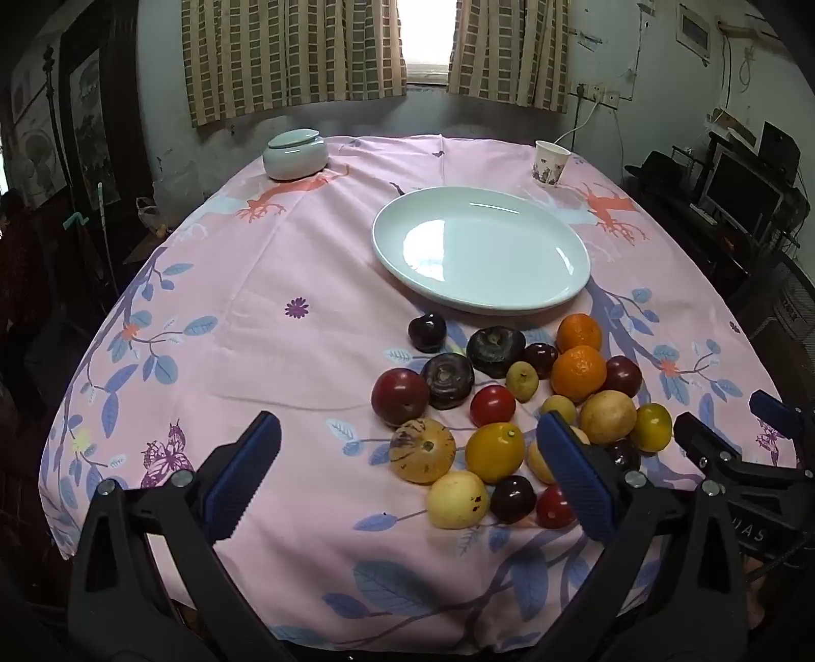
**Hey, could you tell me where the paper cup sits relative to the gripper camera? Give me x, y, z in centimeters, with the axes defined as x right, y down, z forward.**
[26.7, -30.9, 48.3]

